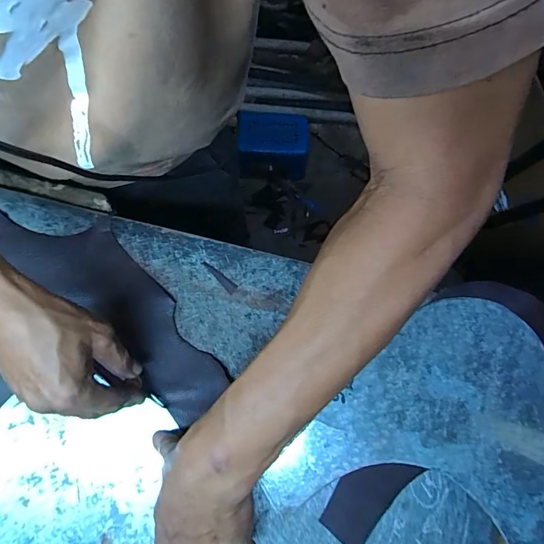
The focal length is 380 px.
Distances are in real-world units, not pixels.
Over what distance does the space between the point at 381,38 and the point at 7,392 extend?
426mm

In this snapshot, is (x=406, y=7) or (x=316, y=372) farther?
(x=316, y=372)

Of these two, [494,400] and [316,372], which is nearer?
[316,372]

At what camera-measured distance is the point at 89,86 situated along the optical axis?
0.255m

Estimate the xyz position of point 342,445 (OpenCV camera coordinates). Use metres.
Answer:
(0.069, 0.169, 0.369)

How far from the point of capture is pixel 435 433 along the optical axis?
14.65 inches

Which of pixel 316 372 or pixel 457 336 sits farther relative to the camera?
pixel 457 336

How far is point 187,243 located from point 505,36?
325 millimetres

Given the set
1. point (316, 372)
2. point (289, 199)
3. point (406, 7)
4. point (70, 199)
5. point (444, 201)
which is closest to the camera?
point (406, 7)

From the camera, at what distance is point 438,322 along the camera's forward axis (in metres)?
0.394

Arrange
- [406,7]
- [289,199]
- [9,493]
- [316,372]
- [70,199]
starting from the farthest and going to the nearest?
1. [289,199]
2. [70,199]
3. [9,493]
4. [316,372]
5. [406,7]

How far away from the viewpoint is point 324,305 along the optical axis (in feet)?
0.710

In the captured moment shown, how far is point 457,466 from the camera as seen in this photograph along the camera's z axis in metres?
0.366

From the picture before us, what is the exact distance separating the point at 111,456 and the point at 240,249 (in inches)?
9.31

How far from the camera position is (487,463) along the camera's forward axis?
36.6 cm

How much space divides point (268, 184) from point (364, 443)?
1164 millimetres

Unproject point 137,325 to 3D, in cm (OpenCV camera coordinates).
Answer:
(-13.7, 5.4, 38.6)

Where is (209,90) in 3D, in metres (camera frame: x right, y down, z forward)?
(-0.047, -0.137, 0.285)

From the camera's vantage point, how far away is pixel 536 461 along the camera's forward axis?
36.8cm

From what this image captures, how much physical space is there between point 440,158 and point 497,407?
31.0 cm

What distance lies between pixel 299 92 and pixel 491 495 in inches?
57.58

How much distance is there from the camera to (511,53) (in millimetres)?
142

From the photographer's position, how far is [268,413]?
0.231 meters
